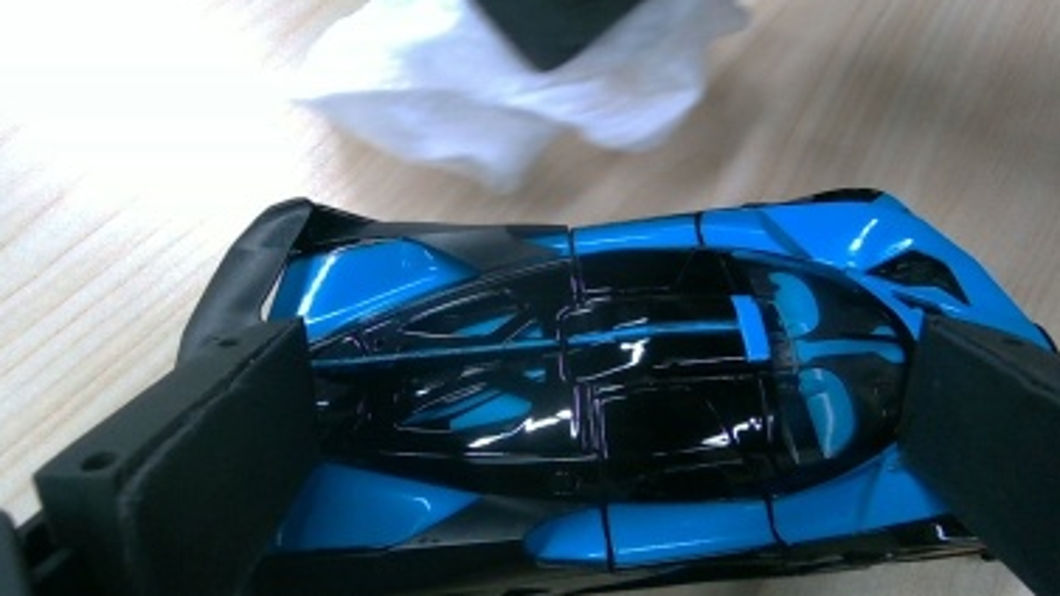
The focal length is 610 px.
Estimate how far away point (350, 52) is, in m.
0.131
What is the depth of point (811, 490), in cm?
9.3
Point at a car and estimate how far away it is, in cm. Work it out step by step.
Location: (608, 392)
Opposite edges: (613, 222), (620, 588)
Span in pixels = sqrt((620 - 613)^2 + (588 - 222)^2) = 366 px
Actual span: about 6.0 cm
Depth = focal length * actual span / span in pixels = 610 * 6.0 / 366 = 10.0 cm
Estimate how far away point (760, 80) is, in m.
0.177
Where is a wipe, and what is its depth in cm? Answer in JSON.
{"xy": [417, 80], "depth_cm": 12.6}
